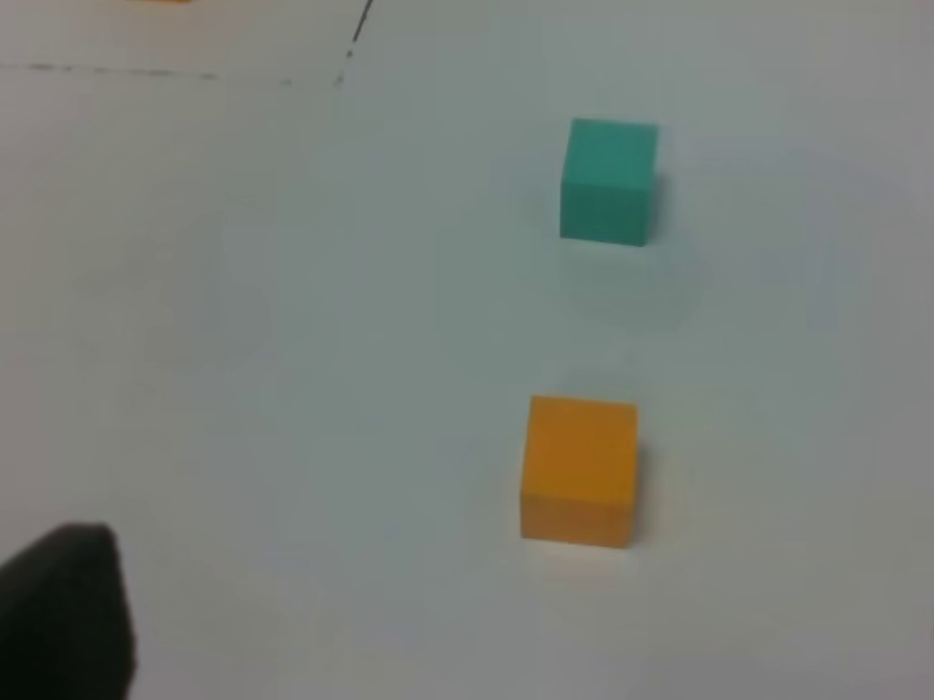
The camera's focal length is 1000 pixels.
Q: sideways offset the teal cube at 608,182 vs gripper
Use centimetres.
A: The left-right offset of the teal cube at 608,182 with respect to the end effector is 5.8cm to the right.
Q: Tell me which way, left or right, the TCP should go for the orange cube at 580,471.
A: Relative to the end effector, the orange cube at 580,471 falls on the right.
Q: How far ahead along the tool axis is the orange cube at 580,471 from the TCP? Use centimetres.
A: Along the gripper's pointing direction, the orange cube at 580,471 lies ahead of the fingertips by 20.5cm.
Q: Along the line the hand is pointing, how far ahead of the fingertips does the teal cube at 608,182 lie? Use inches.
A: Projected onto the approach axis, the distance from the fingertips to the teal cube at 608,182 comes to 12.9in.
